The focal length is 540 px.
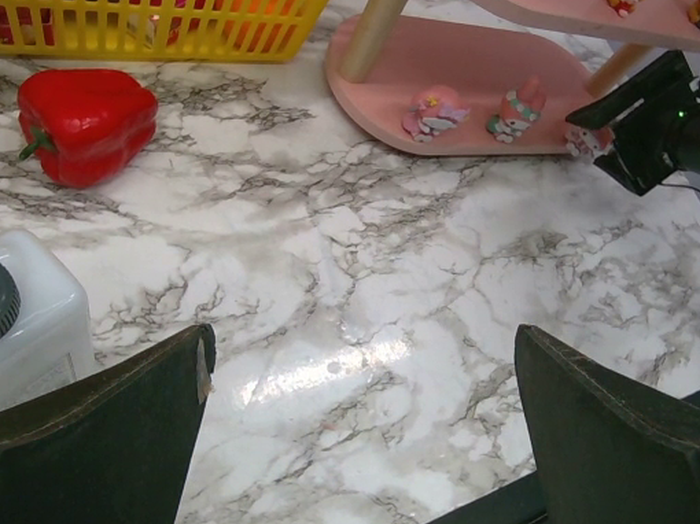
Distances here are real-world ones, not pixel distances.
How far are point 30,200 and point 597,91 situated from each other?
646 mm

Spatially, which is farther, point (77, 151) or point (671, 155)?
point (671, 155)

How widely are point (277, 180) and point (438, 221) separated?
16.3cm

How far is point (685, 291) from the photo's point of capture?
0.632 metres

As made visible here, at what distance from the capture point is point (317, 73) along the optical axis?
0.558 metres

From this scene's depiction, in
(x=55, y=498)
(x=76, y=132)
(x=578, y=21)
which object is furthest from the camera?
(x=578, y=21)

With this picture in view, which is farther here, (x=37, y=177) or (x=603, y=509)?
(x=37, y=177)

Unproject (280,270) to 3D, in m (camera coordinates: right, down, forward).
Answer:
(-0.056, 0.007, 0.446)

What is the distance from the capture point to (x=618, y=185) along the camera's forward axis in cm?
67.2

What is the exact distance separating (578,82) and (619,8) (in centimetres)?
25.1

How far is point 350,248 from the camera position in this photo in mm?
480

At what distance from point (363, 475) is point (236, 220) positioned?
8.90 inches

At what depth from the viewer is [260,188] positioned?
1.551 ft

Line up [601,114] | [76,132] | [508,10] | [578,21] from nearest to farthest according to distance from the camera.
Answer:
[76,132] → [508,10] → [578,21] → [601,114]

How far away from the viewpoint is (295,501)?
373 mm

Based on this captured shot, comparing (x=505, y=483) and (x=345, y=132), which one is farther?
(x=345, y=132)

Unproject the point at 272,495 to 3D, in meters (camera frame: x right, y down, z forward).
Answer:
(-0.053, 0.161, 0.370)

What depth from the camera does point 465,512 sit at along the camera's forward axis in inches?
16.30

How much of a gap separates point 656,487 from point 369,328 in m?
0.385

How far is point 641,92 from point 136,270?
479 mm

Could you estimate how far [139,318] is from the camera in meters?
0.390

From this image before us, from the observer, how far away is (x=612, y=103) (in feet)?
1.675

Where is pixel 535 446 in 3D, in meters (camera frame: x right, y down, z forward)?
(0.045, 0.045, 0.127)
